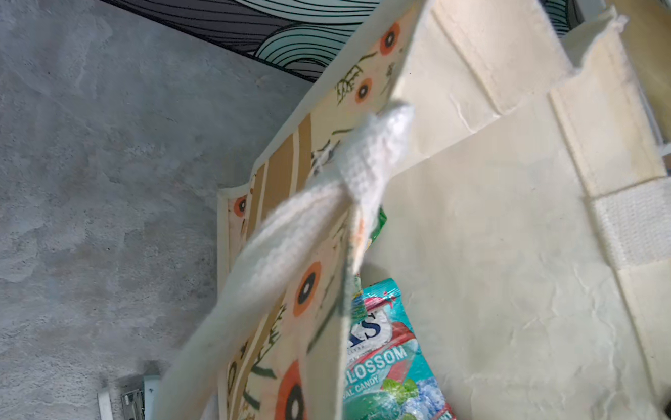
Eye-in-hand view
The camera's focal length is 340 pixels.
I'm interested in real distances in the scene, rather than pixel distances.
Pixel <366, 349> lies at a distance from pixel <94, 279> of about 11 inches.
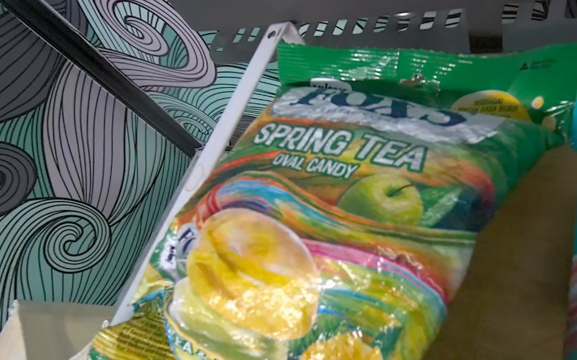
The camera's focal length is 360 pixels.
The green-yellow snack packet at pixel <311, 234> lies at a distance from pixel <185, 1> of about 7 inches.
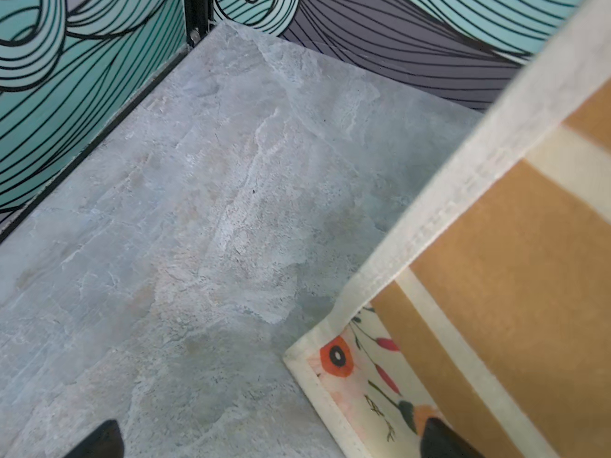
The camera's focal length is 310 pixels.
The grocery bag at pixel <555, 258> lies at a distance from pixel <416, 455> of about 6 inches.
